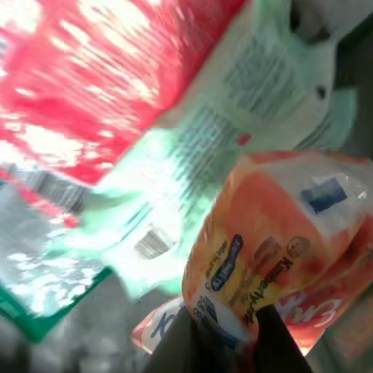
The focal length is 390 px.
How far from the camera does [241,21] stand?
5.04 inches

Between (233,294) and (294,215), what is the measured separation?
21 millimetres

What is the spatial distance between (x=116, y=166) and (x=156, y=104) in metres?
0.028

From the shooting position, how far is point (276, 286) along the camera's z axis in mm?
72

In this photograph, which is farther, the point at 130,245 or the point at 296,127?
the point at 130,245

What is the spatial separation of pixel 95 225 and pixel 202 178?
4.7 cm

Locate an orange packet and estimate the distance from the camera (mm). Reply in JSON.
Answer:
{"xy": [307, 243], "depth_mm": 67}

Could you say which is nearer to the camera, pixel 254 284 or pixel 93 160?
pixel 254 284

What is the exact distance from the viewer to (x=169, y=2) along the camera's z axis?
12.5 cm

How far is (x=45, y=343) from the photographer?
0.215 metres

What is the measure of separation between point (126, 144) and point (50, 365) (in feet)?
0.469

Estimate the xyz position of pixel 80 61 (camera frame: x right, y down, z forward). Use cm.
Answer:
(-3.6, -4.3, 13.5)

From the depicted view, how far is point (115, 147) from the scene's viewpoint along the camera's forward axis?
0.146m

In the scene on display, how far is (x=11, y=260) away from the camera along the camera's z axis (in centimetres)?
19.1

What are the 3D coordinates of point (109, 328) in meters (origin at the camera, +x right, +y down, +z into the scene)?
(-0.041, 0.077, 0.212)

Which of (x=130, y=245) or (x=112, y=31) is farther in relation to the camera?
(x=130, y=245)

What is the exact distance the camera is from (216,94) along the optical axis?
133 millimetres

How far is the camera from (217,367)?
78 mm
